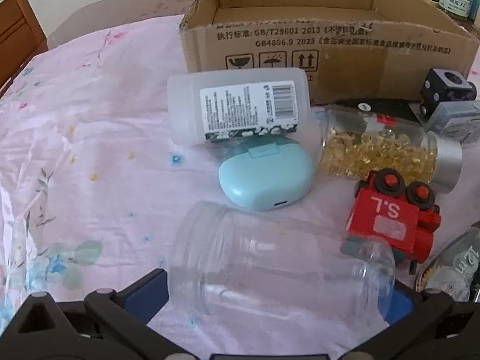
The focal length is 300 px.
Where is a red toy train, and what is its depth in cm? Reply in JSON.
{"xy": [394, 216], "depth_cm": 14.8}
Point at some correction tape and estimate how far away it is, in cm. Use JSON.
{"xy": [455, 264], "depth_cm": 14.8}
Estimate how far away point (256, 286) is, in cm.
12.3
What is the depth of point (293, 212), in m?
0.180
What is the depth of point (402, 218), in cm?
14.7
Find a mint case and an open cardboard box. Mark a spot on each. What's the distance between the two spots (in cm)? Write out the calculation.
Mint case: at (265, 180), depth ≈ 17.2 cm
Open cardboard box: at (329, 21), depth ≈ 17.9 cm
Gap across the image ≈ 12.0 cm
Depth gap = 17.9 − 17.2 = 0.7 cm
Distance = √(gap across the image² + depth gap²) = √(12.0² + 0.7²) = 12.0 cm
